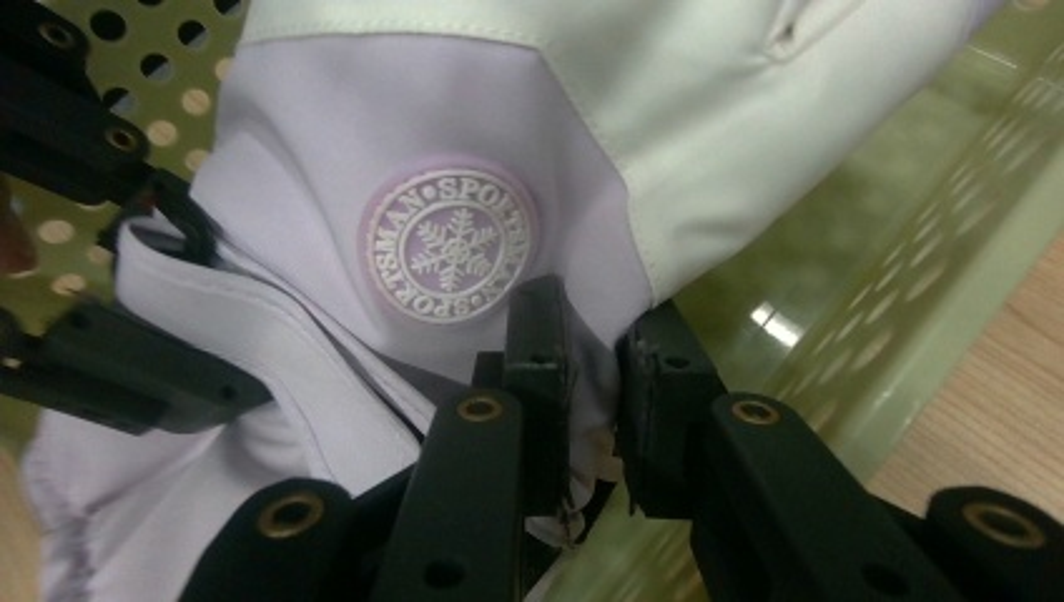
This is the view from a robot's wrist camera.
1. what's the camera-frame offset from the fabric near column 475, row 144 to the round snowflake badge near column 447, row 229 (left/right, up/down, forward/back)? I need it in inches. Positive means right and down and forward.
-0.2, 0.5, 0.2
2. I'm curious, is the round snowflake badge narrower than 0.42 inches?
nope
